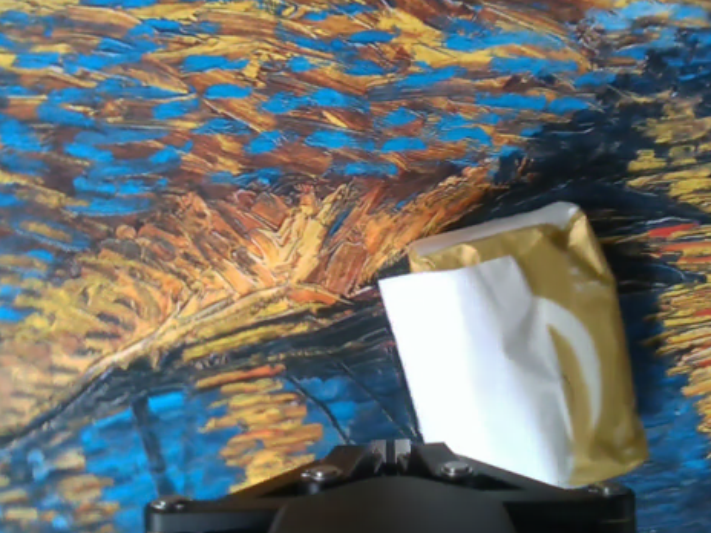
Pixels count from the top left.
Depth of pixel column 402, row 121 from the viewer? 368 millimeters.
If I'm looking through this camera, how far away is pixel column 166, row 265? 382 millimeters.
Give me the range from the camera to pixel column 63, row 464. 396 millimeters.
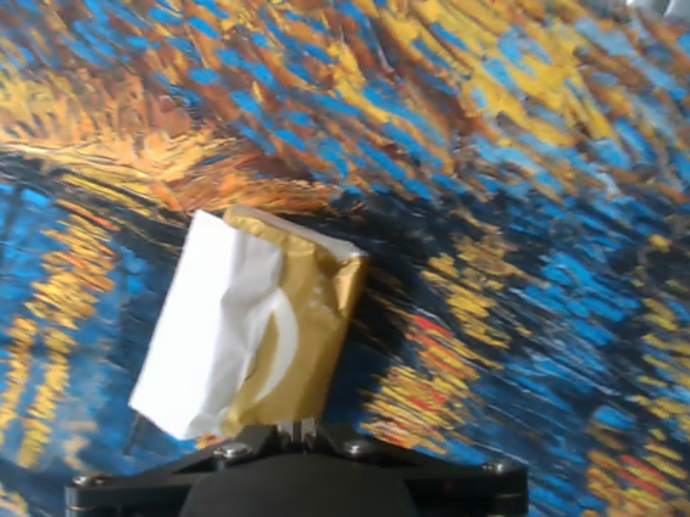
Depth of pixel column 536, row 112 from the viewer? 403 millimeters.
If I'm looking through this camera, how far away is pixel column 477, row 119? 408 millimeters.
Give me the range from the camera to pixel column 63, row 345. 455 millimeters.
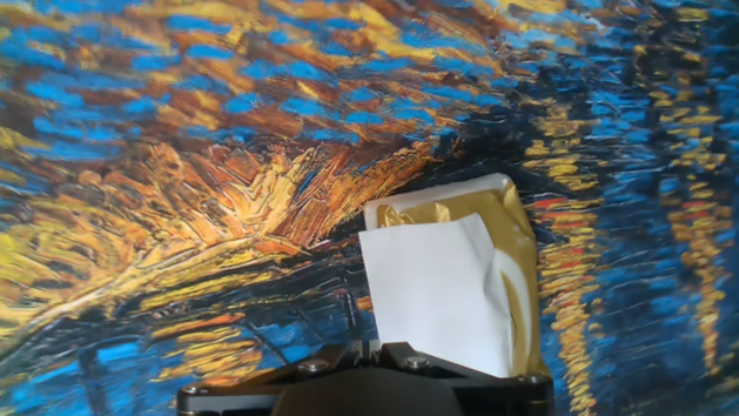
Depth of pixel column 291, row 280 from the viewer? 317 millimeters.
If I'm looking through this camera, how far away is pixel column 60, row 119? 273 millimeters.
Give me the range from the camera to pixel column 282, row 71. 310 millimeters.
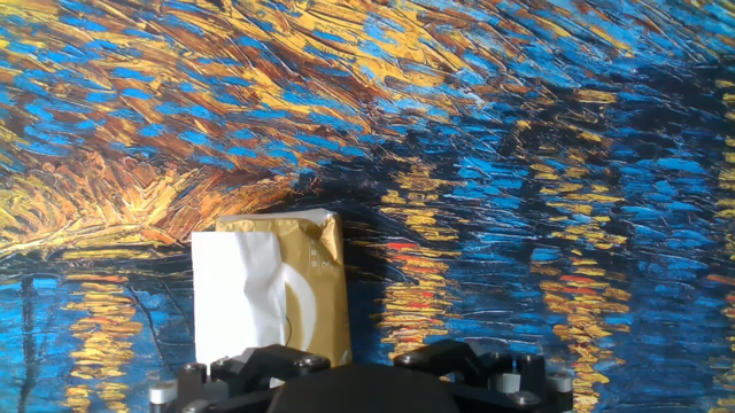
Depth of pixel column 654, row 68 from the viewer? 432 millimeters.
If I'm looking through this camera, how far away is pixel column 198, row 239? 378 millimeters.
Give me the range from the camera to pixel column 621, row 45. 432 millimeters.
